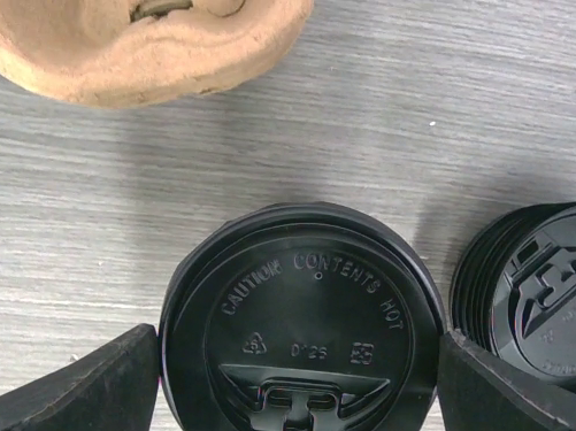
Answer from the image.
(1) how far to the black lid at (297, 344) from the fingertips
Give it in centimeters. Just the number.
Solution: 0.9
